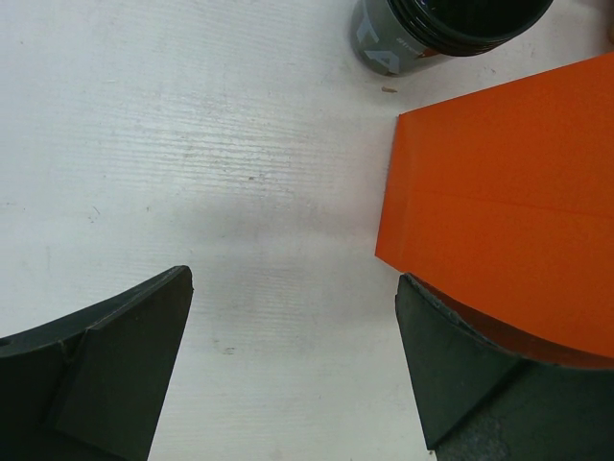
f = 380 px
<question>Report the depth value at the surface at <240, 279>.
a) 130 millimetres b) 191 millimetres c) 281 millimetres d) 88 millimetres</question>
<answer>c)</answer>
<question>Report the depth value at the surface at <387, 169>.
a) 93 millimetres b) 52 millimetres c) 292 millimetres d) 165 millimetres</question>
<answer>c)</answer>
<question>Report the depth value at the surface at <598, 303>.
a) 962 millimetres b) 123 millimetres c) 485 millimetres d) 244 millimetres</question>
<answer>b)</answer>
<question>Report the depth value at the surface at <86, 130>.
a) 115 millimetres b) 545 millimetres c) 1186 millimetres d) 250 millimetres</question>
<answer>d)</answer>
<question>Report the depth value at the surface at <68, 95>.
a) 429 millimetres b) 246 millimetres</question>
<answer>b)</answer>
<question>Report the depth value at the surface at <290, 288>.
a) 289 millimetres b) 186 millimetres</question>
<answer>a)</answer>
